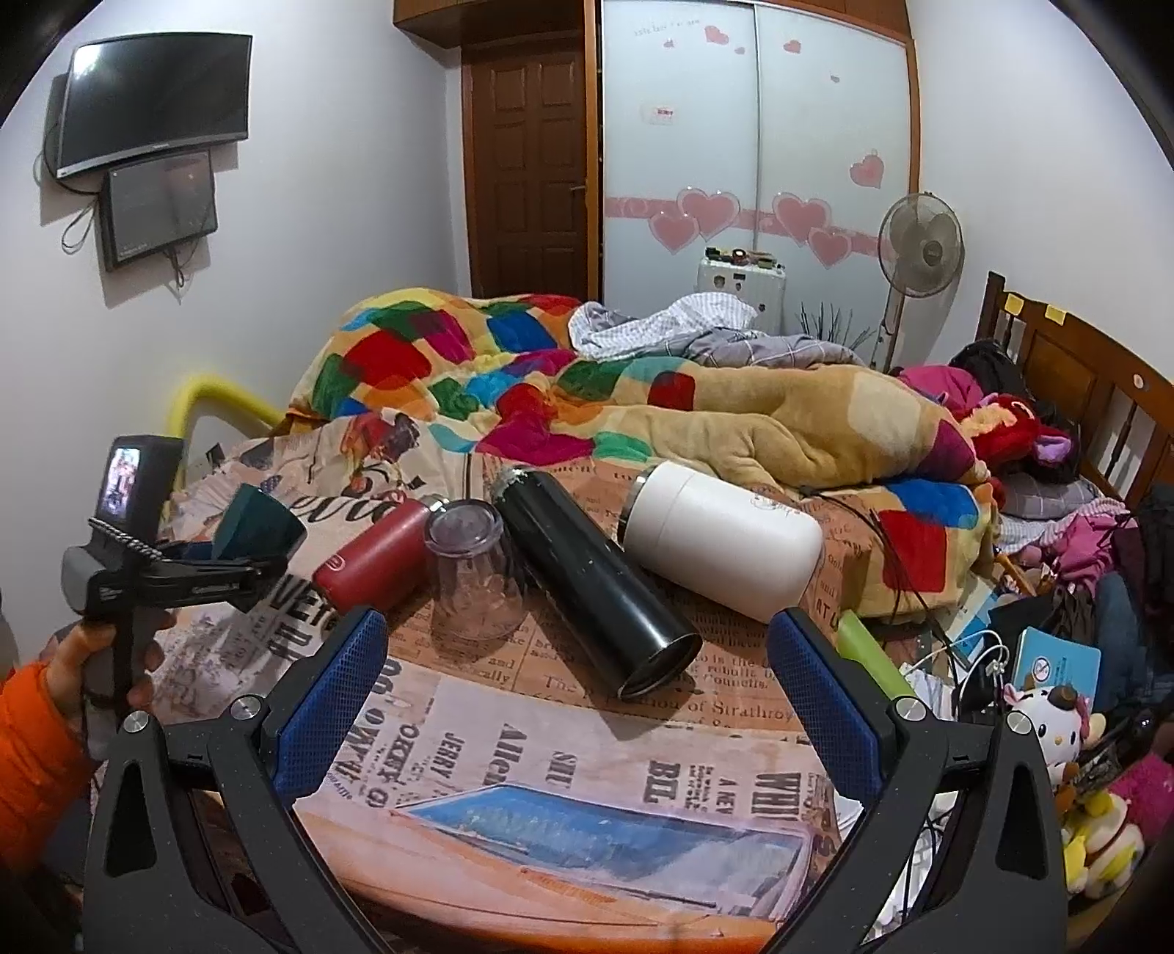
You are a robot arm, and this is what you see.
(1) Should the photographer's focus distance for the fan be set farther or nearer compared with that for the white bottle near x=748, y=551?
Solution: farther
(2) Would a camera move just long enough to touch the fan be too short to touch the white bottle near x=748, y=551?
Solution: no
